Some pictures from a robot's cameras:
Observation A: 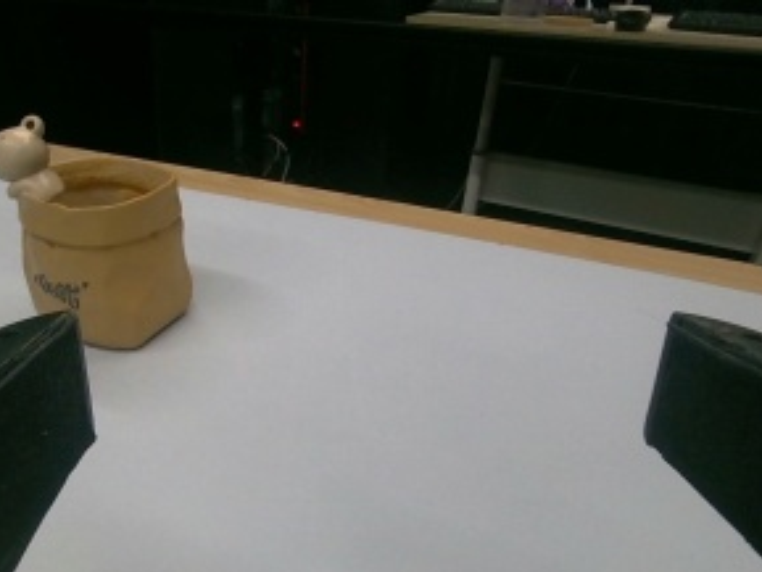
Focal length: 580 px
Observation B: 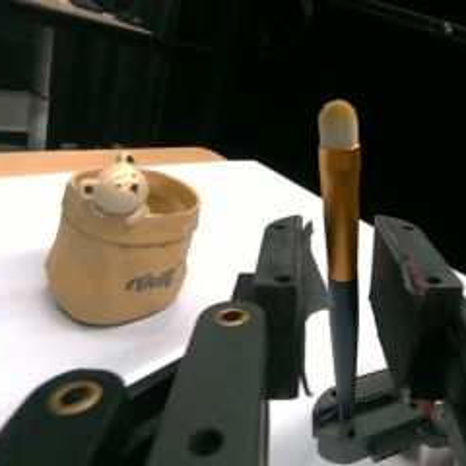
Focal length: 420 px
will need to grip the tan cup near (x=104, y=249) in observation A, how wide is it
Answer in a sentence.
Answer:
My estimate is 7.5 cm.
